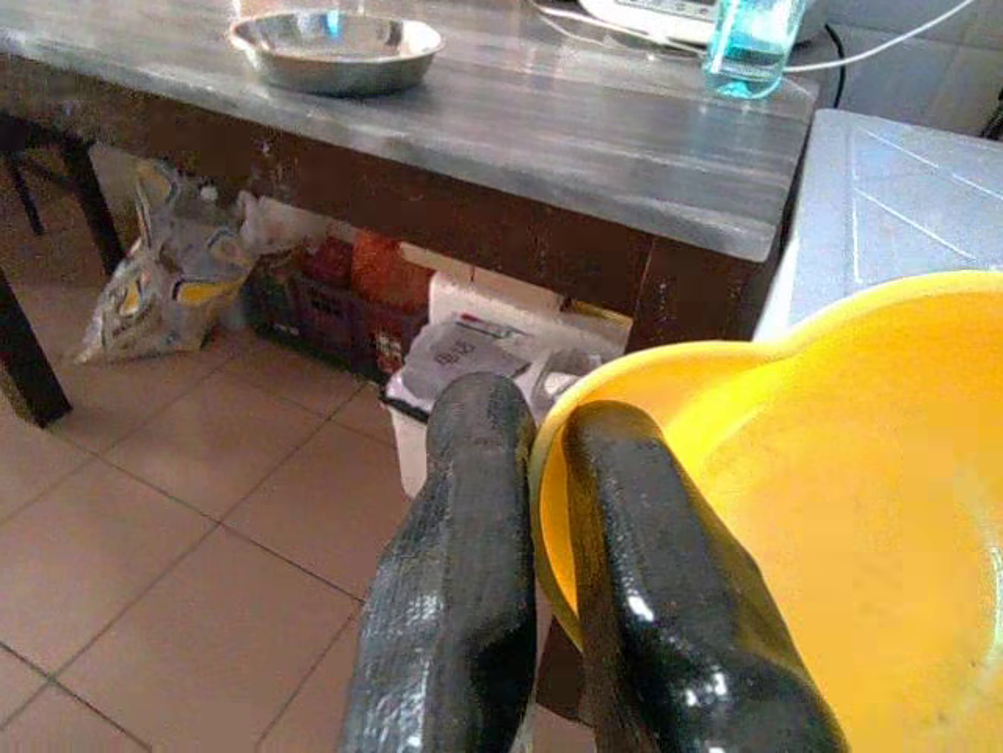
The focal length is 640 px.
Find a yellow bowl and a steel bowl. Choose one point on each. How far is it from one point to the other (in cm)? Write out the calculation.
Yellow bowl: pixel (840, 443), depth ≈ 12.9 cm
Steel bowl: pixel (336, 61), depth ≈ 41.4 cm
Difference in the image plane ≈ 28.3 cm
Depth difference = 41.4 − 12.9 = 28.5 cm
Distance = √(difference in the image plane² + depth difference²) = √(28.3² + 28.5²) = 40.2 cm
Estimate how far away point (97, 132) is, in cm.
54.3
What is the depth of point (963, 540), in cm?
12.8
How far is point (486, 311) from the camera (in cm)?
101.0
